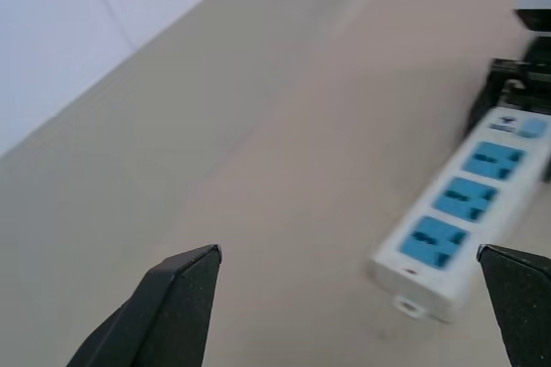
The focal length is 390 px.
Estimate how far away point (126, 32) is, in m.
0.611
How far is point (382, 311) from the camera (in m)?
0.266
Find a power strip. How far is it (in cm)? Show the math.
Position in the image: (476, 200)
Edge pixels: (433, 182), (508, 231)
Apparent span = √((508 - 433)² + (231 - 182)²) = 90 px
Real span ≈ 6.0 cm
Depth = focal length · real span / apparent span = 390 · 6.0 / 90 = 26.0 cm
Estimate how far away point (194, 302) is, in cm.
8.2
